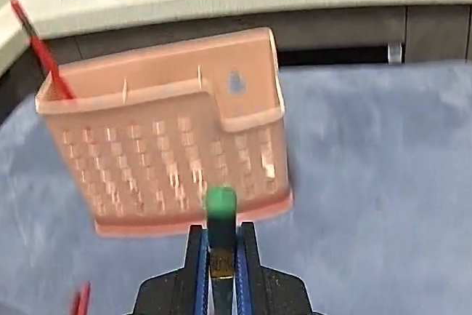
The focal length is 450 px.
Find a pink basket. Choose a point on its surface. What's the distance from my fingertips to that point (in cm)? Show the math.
Where the fingertips would meet: at (227, 253), depth ≈ 12.9 cm
Pink basket: at (157, 124), depth ≈ 32.6 cm
Forward = object depth - fingertip depth = 32.6 - 12.9 = 19.7 cm
Right of the fingertips ≈ -4.9 cm
Down from the fingertips ≈ -4.0 cm
Total distance = √(forward² + right² + down²) = √(19.7² + (-4.9)² + (-4.0)²) = 20.7 cm
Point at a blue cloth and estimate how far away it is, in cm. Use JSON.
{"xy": [436, 225], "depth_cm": 35.0}
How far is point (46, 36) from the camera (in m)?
0.791
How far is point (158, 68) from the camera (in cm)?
37.2
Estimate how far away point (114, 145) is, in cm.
33.8
